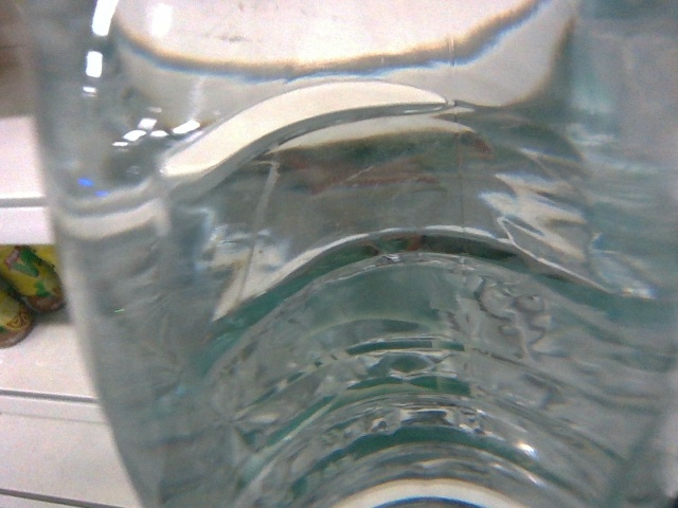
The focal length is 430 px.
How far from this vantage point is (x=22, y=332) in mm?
583

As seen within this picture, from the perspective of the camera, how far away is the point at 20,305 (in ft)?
1.928

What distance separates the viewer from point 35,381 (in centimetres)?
54.4
